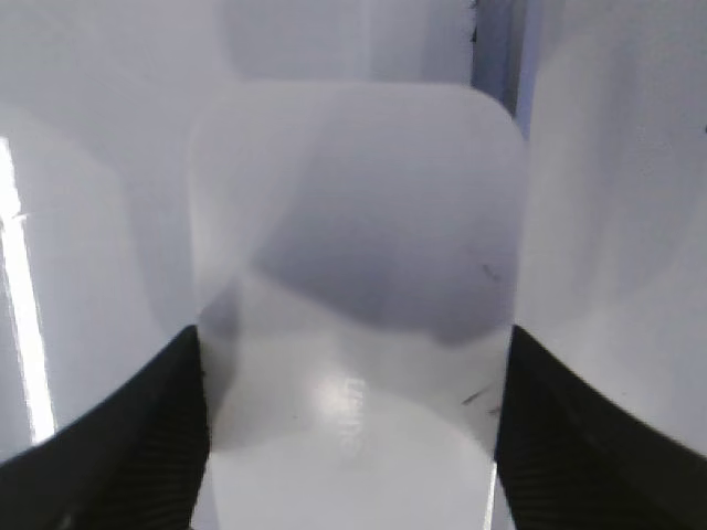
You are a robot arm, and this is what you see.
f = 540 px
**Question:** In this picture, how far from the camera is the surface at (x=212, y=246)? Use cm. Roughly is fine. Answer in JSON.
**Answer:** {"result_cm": 10}

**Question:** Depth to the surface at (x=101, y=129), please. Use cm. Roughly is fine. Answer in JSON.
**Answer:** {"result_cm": 16}

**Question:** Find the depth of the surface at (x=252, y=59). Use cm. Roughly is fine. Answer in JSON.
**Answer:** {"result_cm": 15}

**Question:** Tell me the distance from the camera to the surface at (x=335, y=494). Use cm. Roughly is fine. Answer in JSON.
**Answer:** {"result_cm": 12}

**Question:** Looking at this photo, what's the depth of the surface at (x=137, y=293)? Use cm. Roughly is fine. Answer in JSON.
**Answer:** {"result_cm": 17}

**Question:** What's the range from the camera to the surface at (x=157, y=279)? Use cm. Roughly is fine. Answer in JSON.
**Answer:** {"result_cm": 17}

